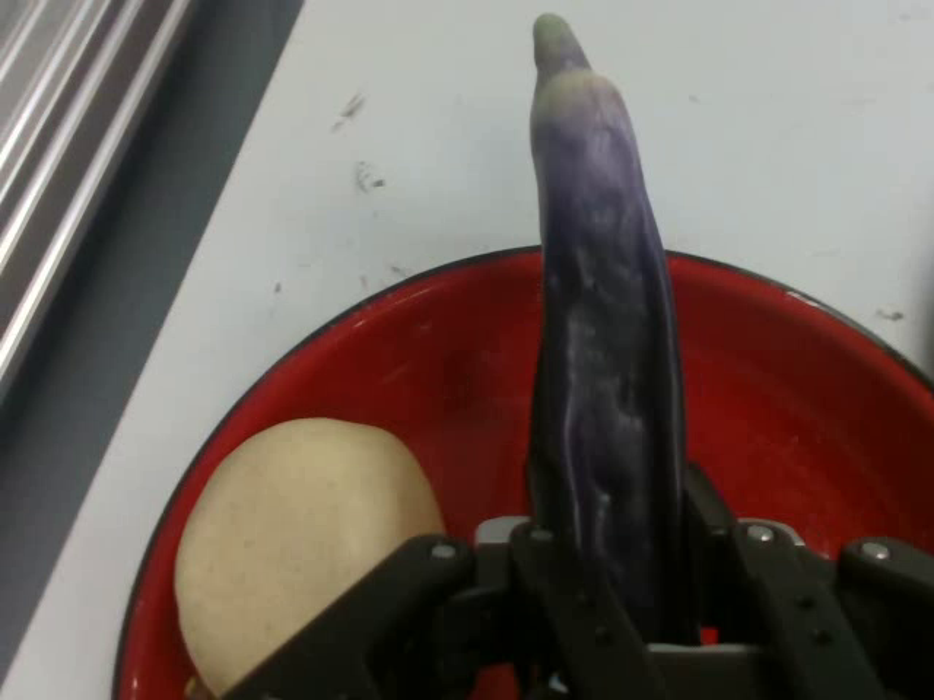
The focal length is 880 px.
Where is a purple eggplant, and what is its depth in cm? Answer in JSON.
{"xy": [606, 395], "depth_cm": 16.2}
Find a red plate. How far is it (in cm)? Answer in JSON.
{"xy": [817, 395], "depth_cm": 25.2}
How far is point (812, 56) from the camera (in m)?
0.33
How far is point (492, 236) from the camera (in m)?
0.32
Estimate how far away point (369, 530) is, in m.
0.21
